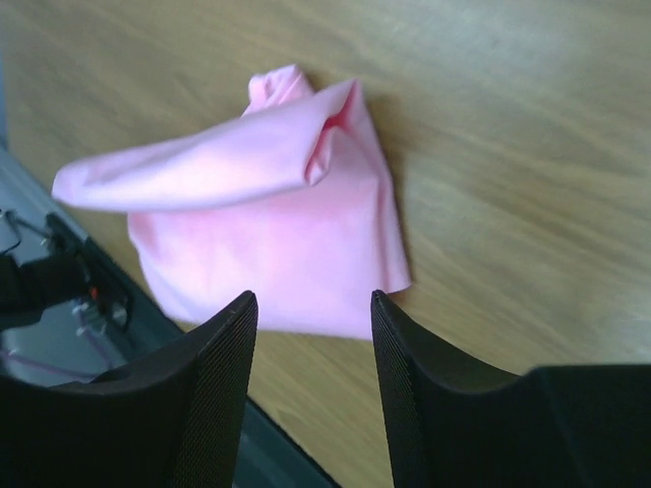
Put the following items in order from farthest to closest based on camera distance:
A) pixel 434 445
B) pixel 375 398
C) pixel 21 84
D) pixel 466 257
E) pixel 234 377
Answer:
pixel 21 84
pixel 375 398
pixel 466 257
pixel 234 377
pixel 434 445

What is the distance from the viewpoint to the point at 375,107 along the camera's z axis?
9.33 inches

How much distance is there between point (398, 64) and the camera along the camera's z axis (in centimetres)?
22.3

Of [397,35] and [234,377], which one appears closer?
[234,377]

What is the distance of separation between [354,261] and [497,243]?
8.2cm

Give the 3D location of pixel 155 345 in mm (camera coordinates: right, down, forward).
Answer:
(-206, 118, 473)

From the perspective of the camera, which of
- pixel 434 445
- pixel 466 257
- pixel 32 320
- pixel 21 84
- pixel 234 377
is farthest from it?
pixel 21 84

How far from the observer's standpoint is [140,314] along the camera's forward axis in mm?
477

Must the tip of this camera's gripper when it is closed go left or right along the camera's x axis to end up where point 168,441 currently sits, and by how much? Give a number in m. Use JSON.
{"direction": "left", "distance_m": 0.021}

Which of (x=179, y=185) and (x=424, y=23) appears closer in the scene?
(x=424, y=23)

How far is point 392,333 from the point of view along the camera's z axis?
3.99 inches

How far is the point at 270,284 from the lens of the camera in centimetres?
28.3

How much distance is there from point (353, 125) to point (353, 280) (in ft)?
0.304

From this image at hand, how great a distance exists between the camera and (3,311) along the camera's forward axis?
0.416m

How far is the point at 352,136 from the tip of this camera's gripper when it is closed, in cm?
10.8

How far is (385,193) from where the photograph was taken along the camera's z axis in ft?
0.766

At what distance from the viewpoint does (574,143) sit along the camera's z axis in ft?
0.607

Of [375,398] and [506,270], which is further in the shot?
[375,398]

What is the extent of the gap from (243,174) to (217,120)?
13.1cm

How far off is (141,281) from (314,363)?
0.807 feet

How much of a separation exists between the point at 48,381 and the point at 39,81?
22.44 inches

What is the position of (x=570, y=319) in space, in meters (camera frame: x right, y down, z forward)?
(0.126, 0.038, 0.206)

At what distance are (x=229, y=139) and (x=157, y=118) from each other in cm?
18.2

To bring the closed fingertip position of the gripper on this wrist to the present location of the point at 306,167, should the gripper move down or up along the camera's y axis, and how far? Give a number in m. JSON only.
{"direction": "up", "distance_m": 0.057}

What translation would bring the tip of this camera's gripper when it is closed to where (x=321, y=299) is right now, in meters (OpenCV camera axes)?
(0.002, 0.016, 0.116)

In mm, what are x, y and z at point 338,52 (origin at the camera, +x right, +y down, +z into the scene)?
(6, -118, 242)

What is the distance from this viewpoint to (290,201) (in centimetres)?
26.0
